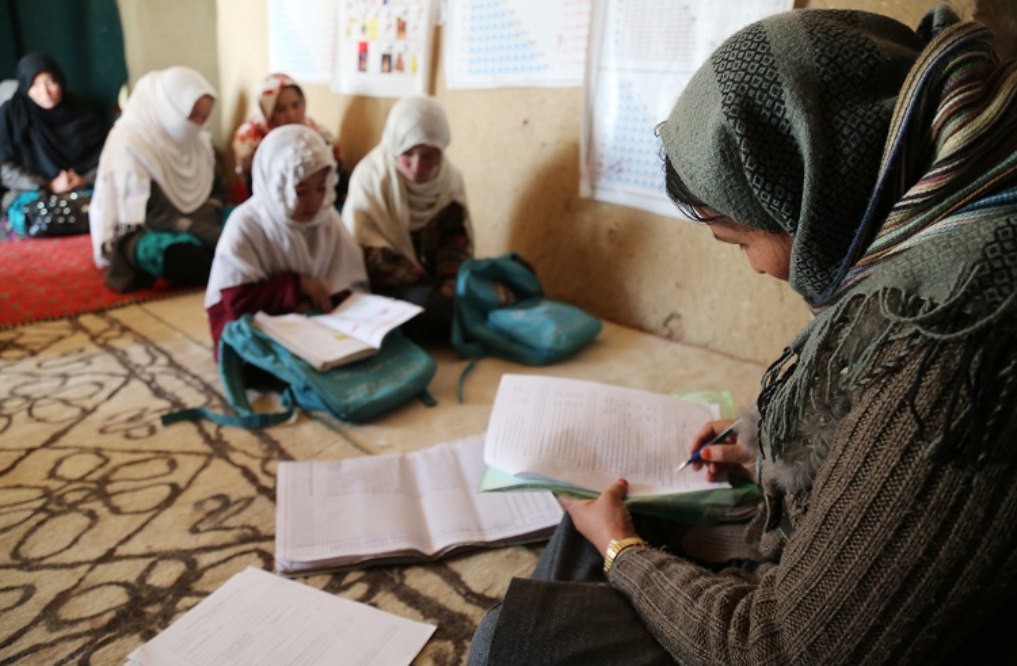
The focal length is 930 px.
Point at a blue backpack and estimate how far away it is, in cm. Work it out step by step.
Position in the image: (316, 385)
Endpoints: (164, 415), (433, 375)
Apparent span = sqrt((433 - 164)**2 + (415 - 375)**2) = 272 px
Real span ~ 52.3 cm
Distance from the camera = focal length * real span / apparent span = 930 * 52.3 / 272 = 178.8 cm
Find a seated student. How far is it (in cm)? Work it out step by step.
Position in the image: (411, 214)
Endpoints: (403, 101), (422, 339)
Apparent span = sqrt((422 - 403)**2 + (339 - 101)**2) = 239 px
Real span ~ 60.4 cm
Distance from the camera = focal length * real span / apparent span = 930 * 60.4 / 239 = 235.0 cm
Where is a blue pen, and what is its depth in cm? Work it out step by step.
Position in the image: (708, 444)
Endpoints: (674, 472), (741, 419)
Apparent span = sqrt((741 - 674)**2 + (472 - 419)**2) = 85 px
Real span ~ 10.7 cm
Distance from the camera = focal length * real span / apparent span = 930 * 10.7 / 85 = 117.1 cm
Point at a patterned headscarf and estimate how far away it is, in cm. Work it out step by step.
Position in the image: (795, 129)
Endpoints: (792, 286), (833, 12)
Apparent span = sqrt((833 - 792)**2 + (286 - 12)**2) = 277 px
Real span ~ 25.6 cm
Distance from the camera = focal length * real span / apparent span = 930 * 25.6 / 277 = 85.9 cm
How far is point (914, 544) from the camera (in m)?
0.732
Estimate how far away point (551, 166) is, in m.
2.399
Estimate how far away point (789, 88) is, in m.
0.835
